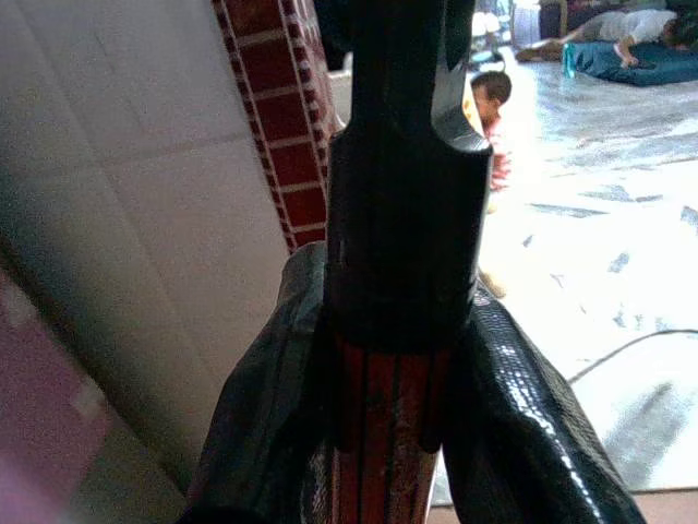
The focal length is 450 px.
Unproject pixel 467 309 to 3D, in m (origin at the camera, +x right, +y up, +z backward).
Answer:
(0.016, -0.007, -0.063)

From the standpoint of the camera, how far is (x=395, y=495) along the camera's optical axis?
0.250ft

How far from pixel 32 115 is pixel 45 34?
8.4 cm

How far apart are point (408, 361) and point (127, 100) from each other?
45.8cm

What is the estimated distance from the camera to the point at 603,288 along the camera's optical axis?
3.972 ft

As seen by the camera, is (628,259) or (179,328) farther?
(628,259)

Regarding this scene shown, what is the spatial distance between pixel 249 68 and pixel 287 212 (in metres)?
0.148

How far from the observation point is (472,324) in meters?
0.065

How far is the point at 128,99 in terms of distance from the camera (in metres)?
0.423

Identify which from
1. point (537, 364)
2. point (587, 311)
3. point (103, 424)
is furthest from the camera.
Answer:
point (587, 311)

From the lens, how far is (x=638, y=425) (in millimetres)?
884

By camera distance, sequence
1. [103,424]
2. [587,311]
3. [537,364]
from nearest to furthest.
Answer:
[537,364], [103,424], [587,311]

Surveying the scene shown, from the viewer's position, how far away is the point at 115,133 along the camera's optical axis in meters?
0.444

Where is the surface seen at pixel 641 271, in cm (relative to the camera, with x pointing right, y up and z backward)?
(80.8, -2.8, -123.5)

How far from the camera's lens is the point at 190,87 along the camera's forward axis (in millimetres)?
413

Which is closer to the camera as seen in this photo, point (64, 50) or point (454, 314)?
point (454, 314)

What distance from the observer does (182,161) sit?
45.8 cm

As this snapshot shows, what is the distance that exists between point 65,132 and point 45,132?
2.2cm

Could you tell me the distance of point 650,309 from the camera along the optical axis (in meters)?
1.114

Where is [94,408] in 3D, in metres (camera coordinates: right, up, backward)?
(-0.315, -0.180, -0.538)

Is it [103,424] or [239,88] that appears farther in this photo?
[103,424]

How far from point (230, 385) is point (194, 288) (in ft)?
1.741

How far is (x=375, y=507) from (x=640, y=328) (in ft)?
3.994
